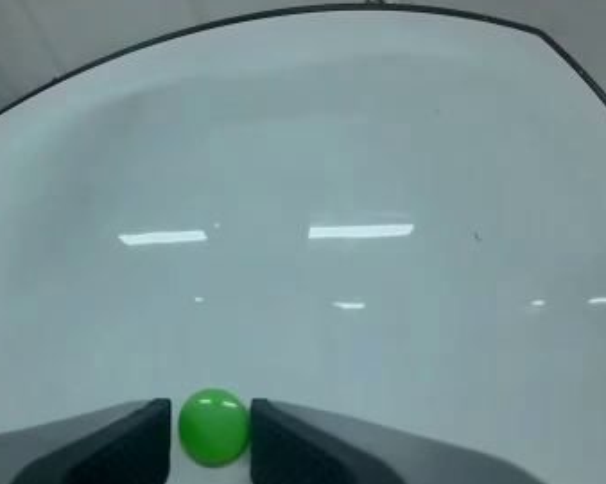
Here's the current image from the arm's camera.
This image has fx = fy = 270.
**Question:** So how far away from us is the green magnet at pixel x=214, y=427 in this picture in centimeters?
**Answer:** 9.5 cm

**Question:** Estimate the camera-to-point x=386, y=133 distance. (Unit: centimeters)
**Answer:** 17.1 cm

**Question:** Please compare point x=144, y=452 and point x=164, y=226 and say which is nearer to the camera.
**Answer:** point x=144, y=452

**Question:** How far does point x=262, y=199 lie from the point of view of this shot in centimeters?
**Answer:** 14.7 cm

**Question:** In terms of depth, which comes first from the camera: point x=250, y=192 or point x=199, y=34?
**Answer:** point x=250, y=192

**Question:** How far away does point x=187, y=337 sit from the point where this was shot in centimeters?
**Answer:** 11.1 cm

